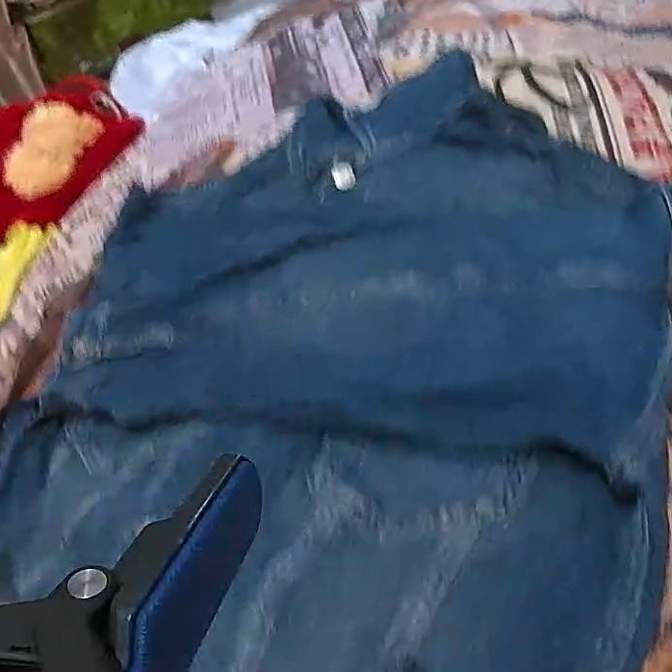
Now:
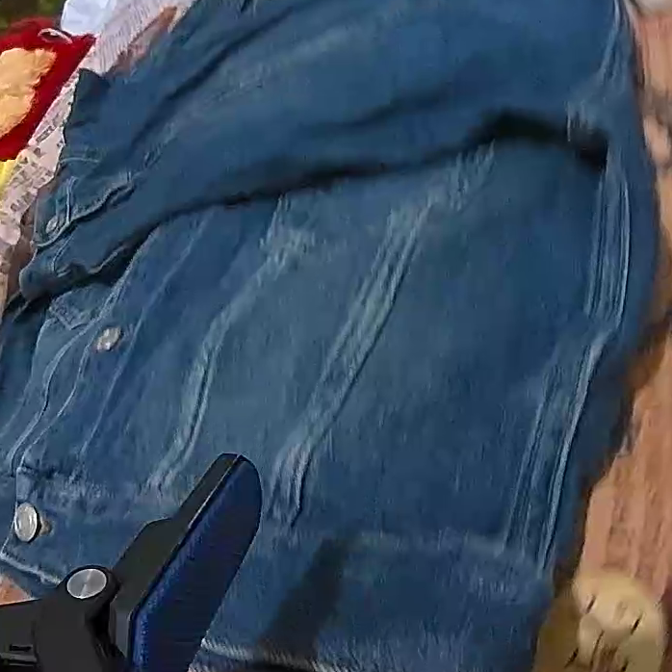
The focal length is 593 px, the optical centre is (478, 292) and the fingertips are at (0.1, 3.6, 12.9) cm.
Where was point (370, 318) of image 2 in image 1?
[419, 619]
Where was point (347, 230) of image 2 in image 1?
[397, 507]
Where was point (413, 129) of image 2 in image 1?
[469, 425]
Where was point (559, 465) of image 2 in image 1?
out of view
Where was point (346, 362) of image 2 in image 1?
[397, 656]
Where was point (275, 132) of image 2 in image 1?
[335, 373]
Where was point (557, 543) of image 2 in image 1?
out of view
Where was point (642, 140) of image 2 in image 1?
[666, 476]
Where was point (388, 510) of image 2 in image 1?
out of view
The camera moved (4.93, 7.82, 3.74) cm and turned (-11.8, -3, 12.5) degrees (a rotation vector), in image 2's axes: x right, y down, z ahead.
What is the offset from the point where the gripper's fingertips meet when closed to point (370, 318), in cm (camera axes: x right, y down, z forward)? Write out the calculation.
Same point in image 1: (419, 619)
Lens distortion: too large to triangulate
Depth ≈ 20.2 cm
Right of the camera = (x − centre x) × depth / focal length = (370 − 478) × 20.2 / 593 = -3.7 cm
Down from the camera = (y − centre y) × depth / focal length = (318 − 292) × 20.2 / 593 = 0.9 cm
Offset = (right, down, depth) − fingertips = (-3.7, 0.9, 20.2) − (0.1, 3.6, 12.9) = (-3.8, -2.7, 7.3) cm
Would the fingertips close on that exact spot? no
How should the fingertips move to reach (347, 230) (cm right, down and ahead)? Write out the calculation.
Same point in image 1: (397, 507)
Lens distortion: too large to triangulate
Depth ≈ 25.1 cm
Right of the camera ≈ -5.7 cm
Down from the camera ≈ -2.7 cm
Offset = (right, down, depth) − fingertips = (-5.7, -2.7, 25.1) − (0.1, 3.6, 12.9) = (-5.8, -6.3, 12.2) cm
Would the fingertips close on that exact spot? no
